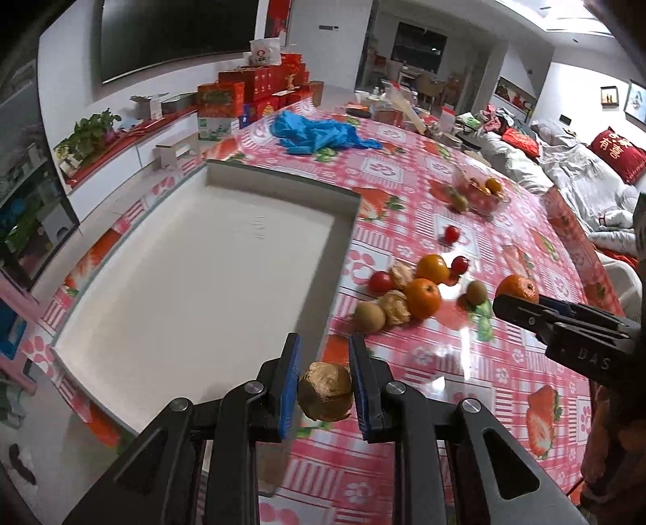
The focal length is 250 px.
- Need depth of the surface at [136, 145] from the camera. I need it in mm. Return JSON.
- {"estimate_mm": 1035}
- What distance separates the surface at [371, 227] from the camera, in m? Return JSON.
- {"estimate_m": 0.292}
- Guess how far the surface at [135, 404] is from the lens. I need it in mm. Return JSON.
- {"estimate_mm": 128}
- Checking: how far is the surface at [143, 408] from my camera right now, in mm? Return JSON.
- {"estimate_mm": 128}
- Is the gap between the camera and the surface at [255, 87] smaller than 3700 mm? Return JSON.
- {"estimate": true}
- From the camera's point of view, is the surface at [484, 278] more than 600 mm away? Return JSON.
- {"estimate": false}
